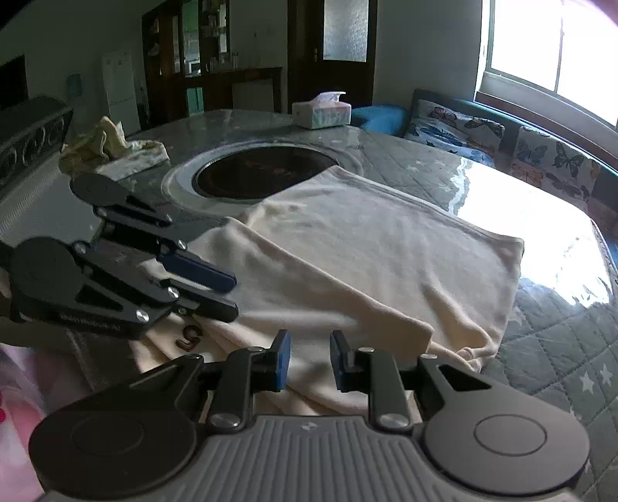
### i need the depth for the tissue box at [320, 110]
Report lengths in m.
Roughly 0.586m from the viewpoint.

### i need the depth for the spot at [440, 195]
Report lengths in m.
Roughly 0.377m from the viewpoint.

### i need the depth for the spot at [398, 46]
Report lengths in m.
Roughly 1.540m from the viewpoint.

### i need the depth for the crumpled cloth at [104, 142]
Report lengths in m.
Roughly 0.457m from the viewpoint.

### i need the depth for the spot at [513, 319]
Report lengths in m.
Roughly 0.204m from the viewpoint.

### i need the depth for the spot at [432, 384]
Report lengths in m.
Roughly 0.072m from the viewpoint.

